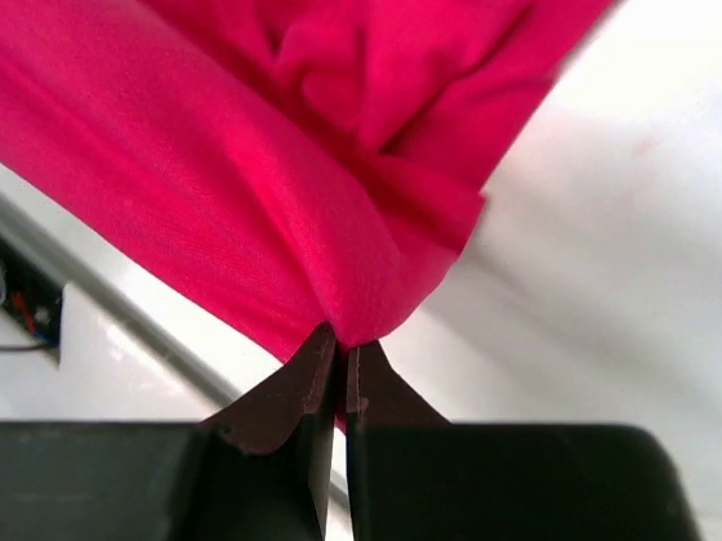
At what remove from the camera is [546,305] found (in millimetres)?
257

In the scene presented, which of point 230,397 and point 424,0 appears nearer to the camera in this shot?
point 424,0

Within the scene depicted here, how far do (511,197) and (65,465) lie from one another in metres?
0.24

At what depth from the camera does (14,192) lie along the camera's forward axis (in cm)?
47.5

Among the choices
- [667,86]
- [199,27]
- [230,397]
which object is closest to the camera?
[667,86]

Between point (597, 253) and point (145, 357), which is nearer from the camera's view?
point (597, 253)

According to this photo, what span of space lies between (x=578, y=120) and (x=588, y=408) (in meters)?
0.15

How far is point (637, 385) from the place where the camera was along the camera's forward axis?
0.25 metres

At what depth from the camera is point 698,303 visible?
0.22 meters

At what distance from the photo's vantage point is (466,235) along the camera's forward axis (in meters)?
0.25

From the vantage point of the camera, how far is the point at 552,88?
223 mm

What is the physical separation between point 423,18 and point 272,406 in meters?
0.20

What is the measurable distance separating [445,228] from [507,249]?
0.03 m

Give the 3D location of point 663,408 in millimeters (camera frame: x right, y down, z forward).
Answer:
(150, 69, 245)

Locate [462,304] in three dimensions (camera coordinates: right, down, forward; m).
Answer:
(0.057, 0.019, 0.281)

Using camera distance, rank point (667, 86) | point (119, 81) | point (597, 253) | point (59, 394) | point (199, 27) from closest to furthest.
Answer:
point (119, 81) → point (667, 86) → point (597, 253) → point (199, 27) → point (59, 394)

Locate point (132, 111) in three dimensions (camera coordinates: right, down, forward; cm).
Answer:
(-7.7, -5.4, 17.1)

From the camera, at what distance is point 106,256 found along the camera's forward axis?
43.6 centimetres

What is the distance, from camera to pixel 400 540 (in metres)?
0.03

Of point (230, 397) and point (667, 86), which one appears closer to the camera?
point (667, 86)

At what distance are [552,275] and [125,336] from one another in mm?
376

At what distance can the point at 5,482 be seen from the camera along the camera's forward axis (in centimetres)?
3.2

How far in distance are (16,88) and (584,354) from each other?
0.28 meters
